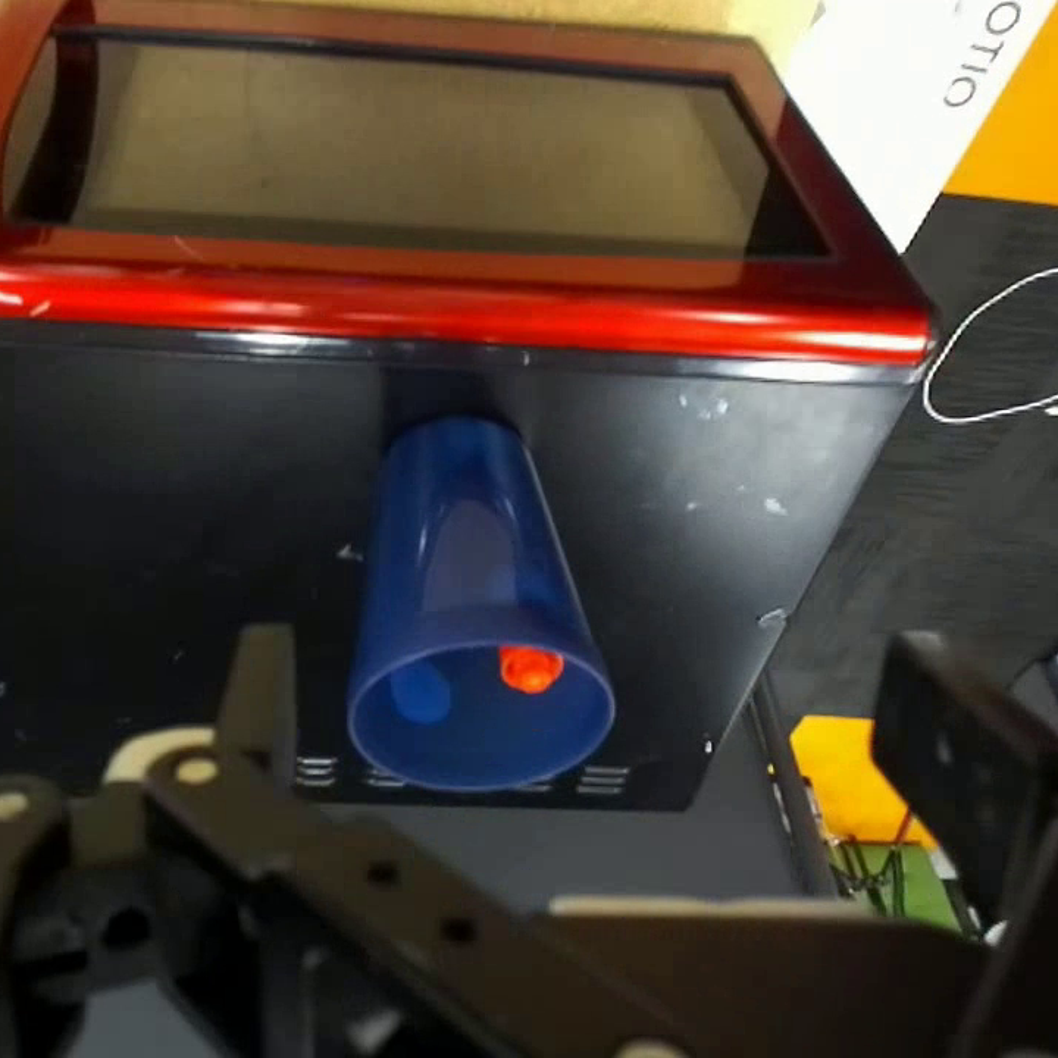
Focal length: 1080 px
[request] will need to grip the blue cup, how wide is it
[reply] 7.2 cm
